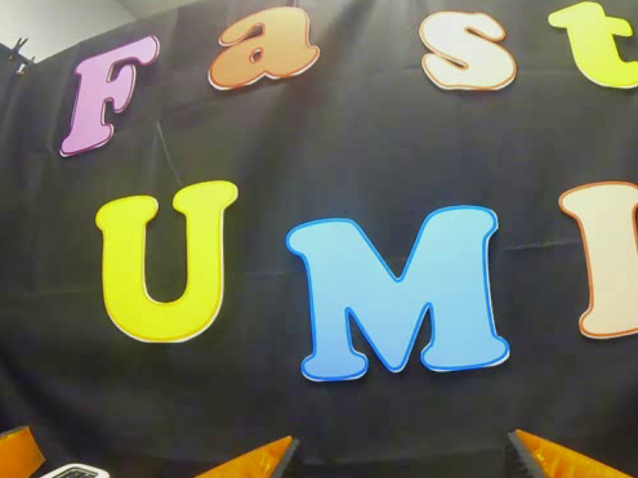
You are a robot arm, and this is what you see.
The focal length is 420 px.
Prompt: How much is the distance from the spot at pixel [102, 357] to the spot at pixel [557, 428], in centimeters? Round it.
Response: Roughly 82 centimeters.

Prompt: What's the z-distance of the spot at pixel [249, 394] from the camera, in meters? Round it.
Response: Roughly 0.62 meters.

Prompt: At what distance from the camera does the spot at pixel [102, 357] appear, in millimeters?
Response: Roughly 685 millimeters.

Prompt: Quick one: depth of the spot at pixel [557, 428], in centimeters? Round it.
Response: Roughly 49 centimeters.

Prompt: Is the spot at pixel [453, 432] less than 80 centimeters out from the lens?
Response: Yep.

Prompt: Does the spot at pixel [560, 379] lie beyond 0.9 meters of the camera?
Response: Nope.

